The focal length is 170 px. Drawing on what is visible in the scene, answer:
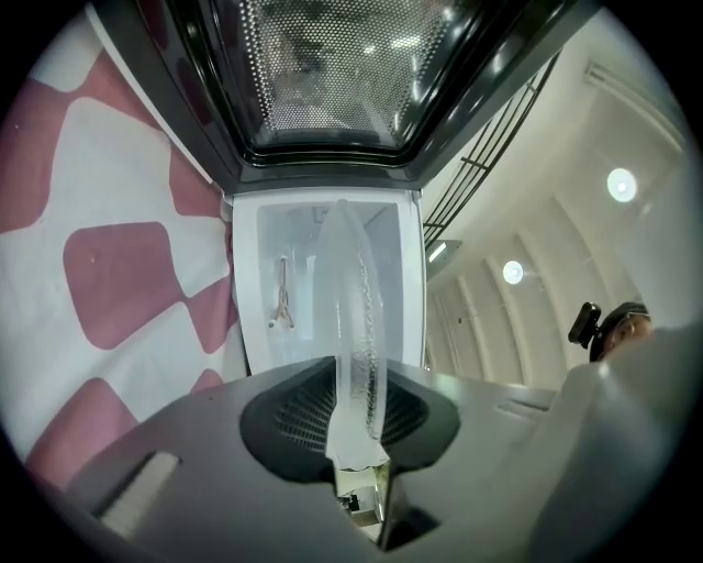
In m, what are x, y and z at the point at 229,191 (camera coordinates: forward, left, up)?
(0.147, 0.132, 0.097)

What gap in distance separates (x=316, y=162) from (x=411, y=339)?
0.763ft

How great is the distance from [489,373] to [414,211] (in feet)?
20.959

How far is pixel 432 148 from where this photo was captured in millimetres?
116

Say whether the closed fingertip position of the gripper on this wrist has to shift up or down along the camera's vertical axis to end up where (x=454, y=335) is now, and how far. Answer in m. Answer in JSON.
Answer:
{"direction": "down", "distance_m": 1.986}

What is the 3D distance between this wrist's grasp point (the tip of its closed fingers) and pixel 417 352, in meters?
0.142

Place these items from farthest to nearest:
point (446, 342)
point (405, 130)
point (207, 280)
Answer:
point (446, 342)
point (207, 280)
point (405, 130)

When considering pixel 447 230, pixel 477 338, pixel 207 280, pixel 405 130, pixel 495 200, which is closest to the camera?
pixel 405 130

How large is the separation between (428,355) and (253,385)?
7053mm

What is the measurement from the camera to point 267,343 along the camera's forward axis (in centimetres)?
18.6

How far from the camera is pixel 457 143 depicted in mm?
104

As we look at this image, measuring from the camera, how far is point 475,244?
404.6cm

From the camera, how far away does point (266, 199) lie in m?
0.172

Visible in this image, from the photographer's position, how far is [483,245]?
406.1 cm

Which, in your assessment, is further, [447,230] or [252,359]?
[447,230]

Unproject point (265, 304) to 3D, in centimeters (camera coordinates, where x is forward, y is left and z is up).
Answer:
(19.4, 10.5, -3.0)

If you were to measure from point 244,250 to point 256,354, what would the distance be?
0.422 feet

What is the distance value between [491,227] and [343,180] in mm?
5043

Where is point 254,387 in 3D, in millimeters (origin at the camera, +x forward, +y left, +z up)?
(69, 48, -55)

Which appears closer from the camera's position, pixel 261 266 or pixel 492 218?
pixel 261 266

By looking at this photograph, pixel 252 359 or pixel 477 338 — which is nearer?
pixel 252 359

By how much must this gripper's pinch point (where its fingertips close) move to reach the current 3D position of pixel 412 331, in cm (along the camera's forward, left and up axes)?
(9.8, -7.7, -1.6)

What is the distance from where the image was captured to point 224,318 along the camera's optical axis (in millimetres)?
163

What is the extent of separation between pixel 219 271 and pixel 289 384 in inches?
6.25

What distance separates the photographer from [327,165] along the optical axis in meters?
0.137

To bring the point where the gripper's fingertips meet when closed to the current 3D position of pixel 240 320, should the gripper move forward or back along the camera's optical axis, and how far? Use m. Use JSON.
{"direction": "forward", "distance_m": 0.068}

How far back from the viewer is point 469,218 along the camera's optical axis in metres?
3.174
